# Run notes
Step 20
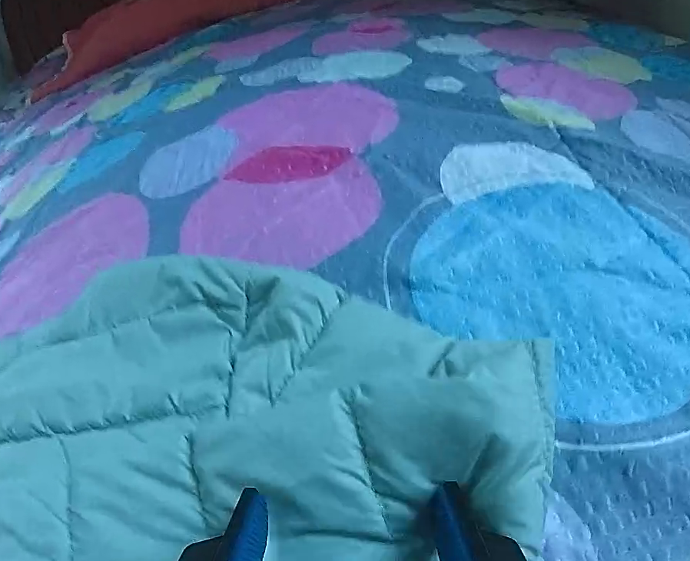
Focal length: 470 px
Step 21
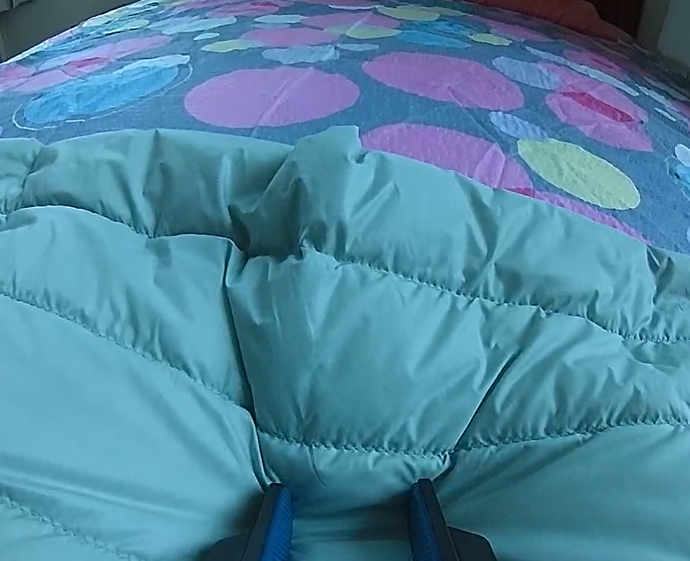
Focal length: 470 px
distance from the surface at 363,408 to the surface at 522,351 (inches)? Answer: about 2.0 inches
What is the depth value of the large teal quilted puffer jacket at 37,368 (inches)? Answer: about 3.8 inches
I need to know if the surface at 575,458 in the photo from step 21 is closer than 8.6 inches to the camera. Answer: yes
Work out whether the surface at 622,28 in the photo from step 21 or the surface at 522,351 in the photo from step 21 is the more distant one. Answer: the surface at 622,28 in the photo from step 21
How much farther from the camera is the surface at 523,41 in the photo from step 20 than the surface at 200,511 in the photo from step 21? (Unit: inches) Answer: 14.7 inches
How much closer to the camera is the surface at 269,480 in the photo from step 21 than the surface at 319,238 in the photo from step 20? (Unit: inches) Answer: 5.0 inches
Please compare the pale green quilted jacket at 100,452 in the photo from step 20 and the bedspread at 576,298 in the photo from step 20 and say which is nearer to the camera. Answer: the pale green quilted jacket
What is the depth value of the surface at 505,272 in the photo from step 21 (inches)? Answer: about 5.8 inches
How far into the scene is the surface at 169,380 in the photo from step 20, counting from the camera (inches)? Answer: about 6.8 inches
